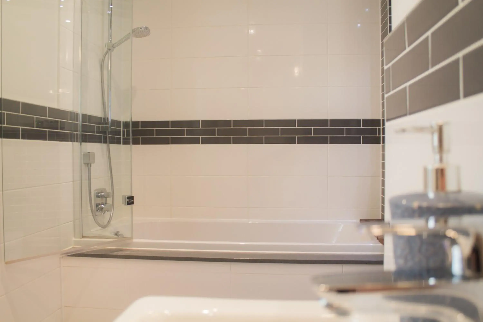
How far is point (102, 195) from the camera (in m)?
1.69
